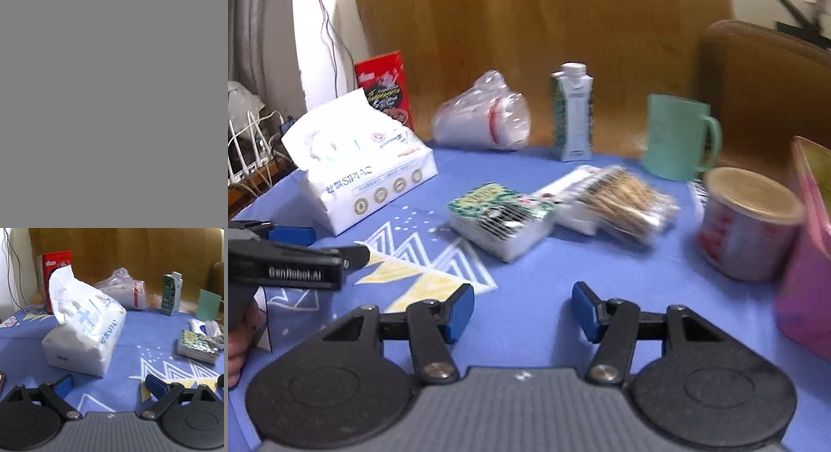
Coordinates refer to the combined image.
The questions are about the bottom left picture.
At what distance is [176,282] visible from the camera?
29.8cm

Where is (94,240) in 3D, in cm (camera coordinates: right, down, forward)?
(-6.0, -34.7, 34.6)

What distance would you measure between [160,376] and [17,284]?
0.682 metres

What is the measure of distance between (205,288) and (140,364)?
0.443 m

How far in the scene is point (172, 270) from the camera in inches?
14.51

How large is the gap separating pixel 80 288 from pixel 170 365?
7.12 inches

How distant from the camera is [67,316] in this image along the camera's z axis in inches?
5.32

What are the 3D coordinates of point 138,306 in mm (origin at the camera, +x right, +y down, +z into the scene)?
(77, -96, 352)

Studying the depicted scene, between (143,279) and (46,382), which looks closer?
(46,382)

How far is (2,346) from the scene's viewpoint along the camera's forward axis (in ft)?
0.690

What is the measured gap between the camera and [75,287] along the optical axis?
18.1 centimetres

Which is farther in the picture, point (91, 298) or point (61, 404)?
point (91, 298)

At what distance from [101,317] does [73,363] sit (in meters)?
0.070

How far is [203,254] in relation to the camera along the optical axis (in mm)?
298

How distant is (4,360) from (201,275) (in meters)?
0.628

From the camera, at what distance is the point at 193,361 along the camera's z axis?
0.569 ft

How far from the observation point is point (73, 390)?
136 mm

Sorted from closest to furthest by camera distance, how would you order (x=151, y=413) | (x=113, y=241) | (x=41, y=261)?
(x=151, y=413), (x=41, y=261), (x=113, y=241)

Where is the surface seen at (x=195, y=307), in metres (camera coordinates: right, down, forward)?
(0.309, -0.123, 0.392)

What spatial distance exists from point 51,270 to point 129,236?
27.6 cm

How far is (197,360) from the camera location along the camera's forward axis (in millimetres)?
174

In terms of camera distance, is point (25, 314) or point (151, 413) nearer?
point (151, 413)

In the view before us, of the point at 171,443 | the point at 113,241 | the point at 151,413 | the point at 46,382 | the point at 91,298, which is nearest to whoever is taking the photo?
the point at 171,443
